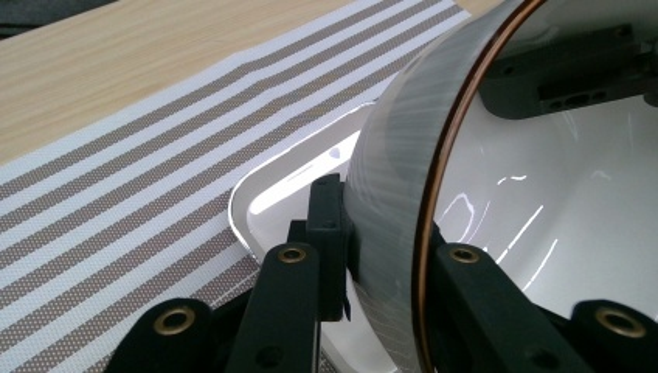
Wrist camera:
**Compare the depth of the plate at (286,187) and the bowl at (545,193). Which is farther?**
plate

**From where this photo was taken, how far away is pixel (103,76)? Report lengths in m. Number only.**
0.268

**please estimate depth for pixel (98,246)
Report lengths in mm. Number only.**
206

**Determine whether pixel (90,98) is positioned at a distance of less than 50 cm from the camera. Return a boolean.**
True

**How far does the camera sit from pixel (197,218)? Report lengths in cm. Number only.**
21.9

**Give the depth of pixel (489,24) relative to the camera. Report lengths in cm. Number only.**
6.7

